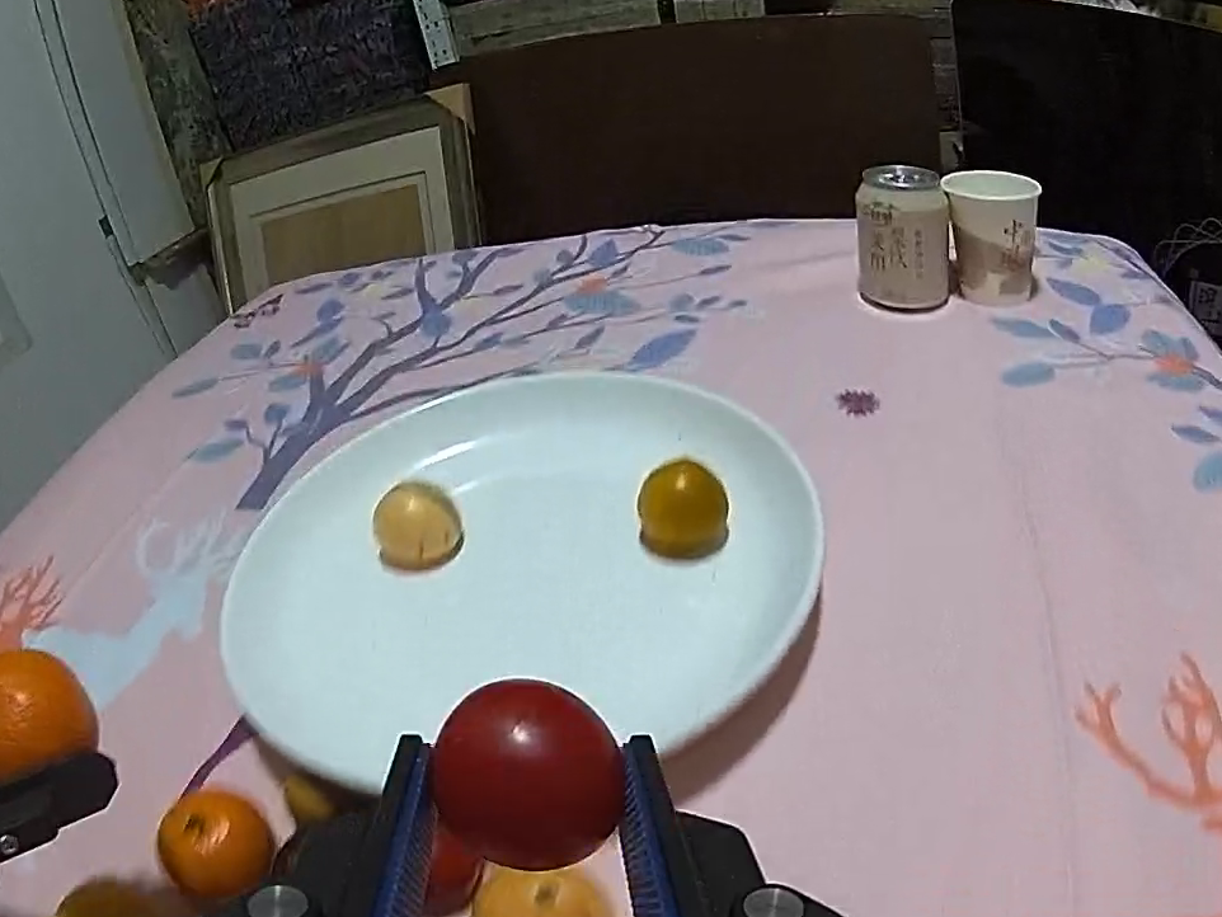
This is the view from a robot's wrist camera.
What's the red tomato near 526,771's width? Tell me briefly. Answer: The red tomato near 526,771 has a width of 28 mm.
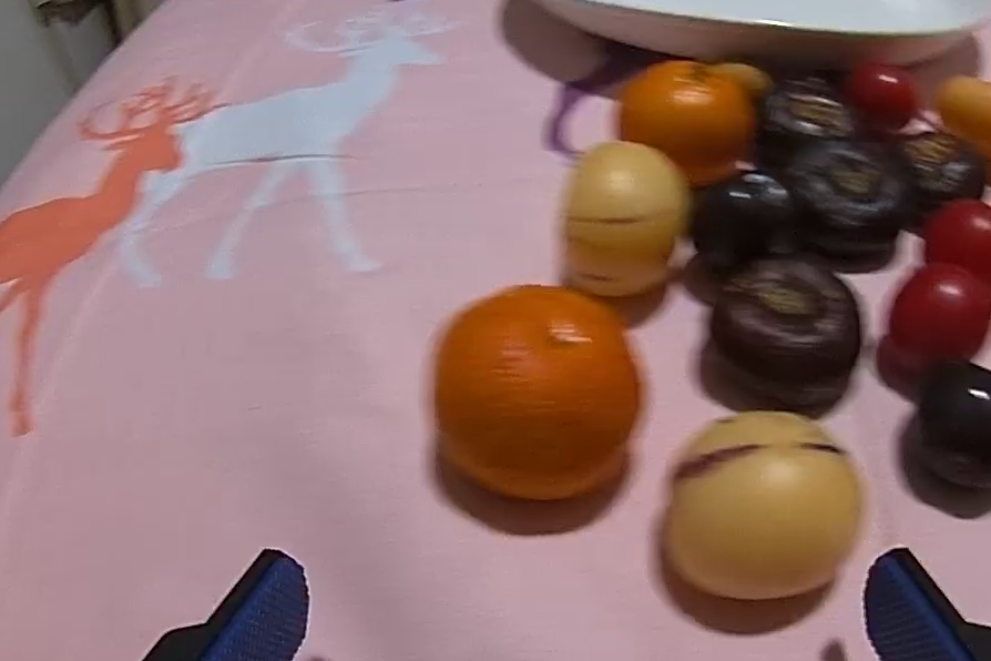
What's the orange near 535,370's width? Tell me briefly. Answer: The orange near 535,370 has a width of 42 mm.
